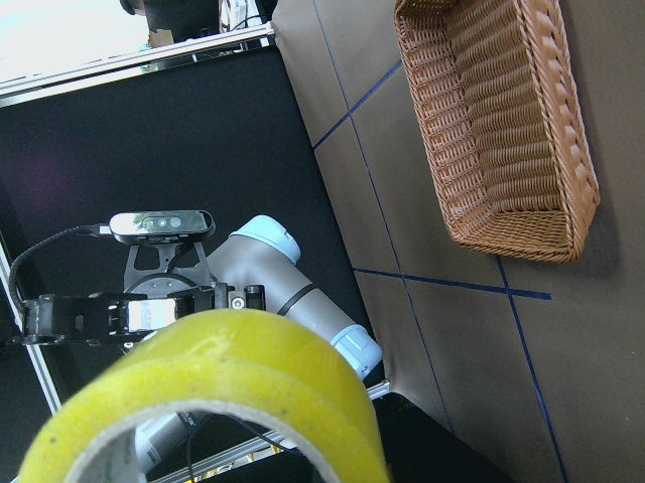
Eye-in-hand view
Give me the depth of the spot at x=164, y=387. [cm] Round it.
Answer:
Maybe 11 cm.
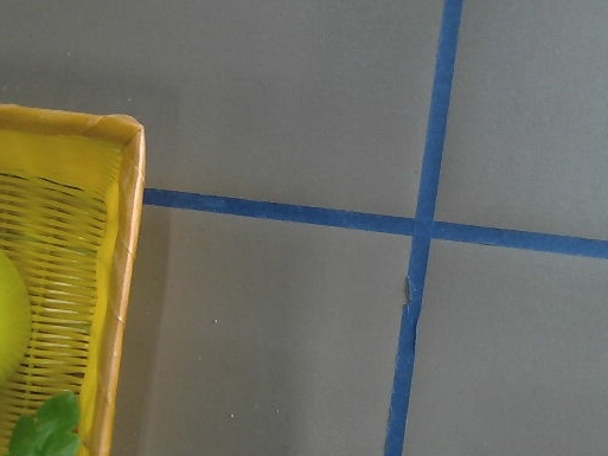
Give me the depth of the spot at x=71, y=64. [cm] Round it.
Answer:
Maybe 33 cm.
